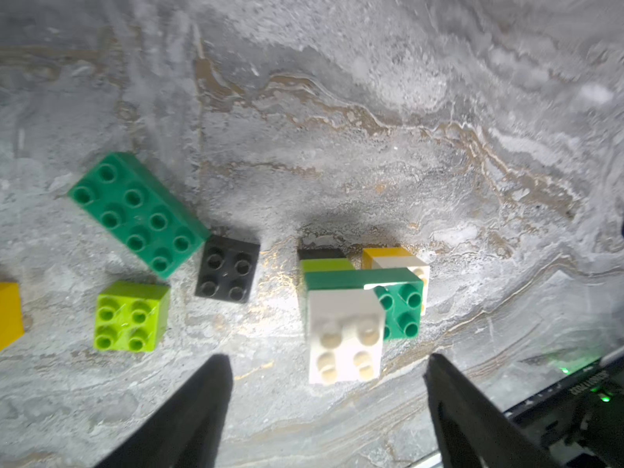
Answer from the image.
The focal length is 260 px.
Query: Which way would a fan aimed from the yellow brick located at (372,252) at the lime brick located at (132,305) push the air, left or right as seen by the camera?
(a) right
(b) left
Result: b
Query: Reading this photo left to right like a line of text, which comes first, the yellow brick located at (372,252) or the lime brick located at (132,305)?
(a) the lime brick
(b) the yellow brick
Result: a
